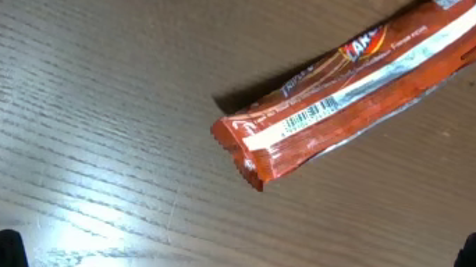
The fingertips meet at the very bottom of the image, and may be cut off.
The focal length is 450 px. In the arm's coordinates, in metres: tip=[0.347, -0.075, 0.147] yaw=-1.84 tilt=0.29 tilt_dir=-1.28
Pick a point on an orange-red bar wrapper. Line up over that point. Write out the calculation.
Orange-red bar wrapper: pixel (379, 74)
Where the gripper would land: (164, 75)
Gap right in the image ≈ 0.113 m
Gap up in the image ≈ 0.001 m
Image right, in the arm's axes = (cos(yaw), sin(yaw)) = (cos(-1.84), sin(-1.84)) = (-0.266, -0.964)
Image up, in the arm's axes = (-sin(yaw), cos(yaw)) = (0.964, -0.266)
Move = gap right × image right + gap up × image up = 0.113 × (-0.266, -0.964) + 0.001 × (0.964, -0.266) = (-0.029, -0.109) m
New position = tip + move = (0.347, -0.075) + (-0.029, -0.109) = (0.318, -0.184) m
Distance to move = √((-0.029)² + (-0.109)²) = 0.113 m
Lined up before the move (within 0.02 m)? 0.113 ≥ 0.02, so no
